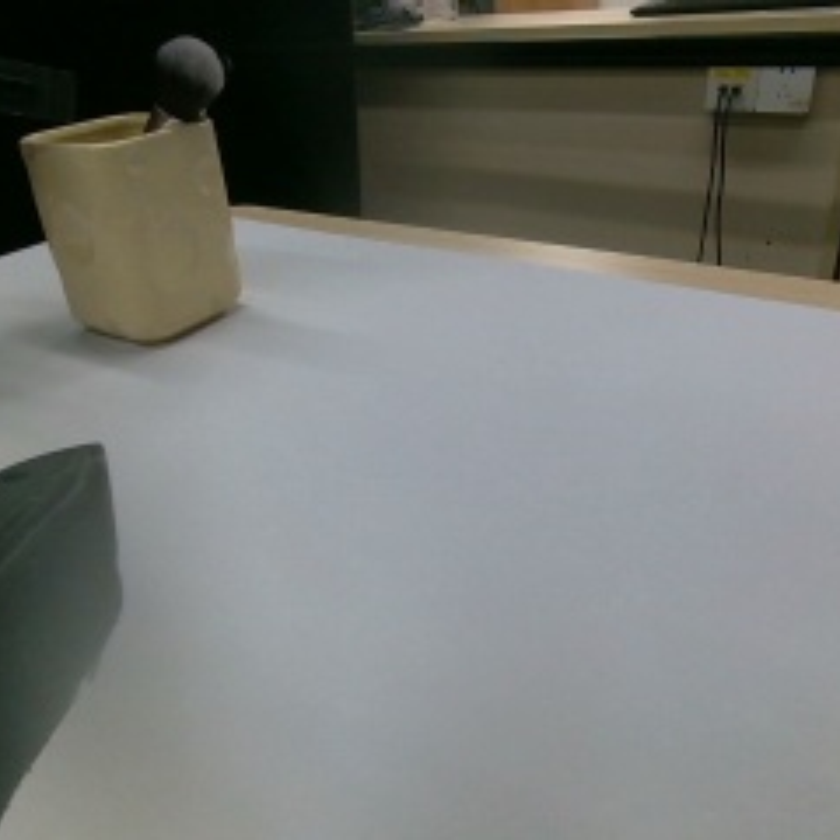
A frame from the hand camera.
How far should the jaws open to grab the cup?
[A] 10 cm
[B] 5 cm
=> [A]
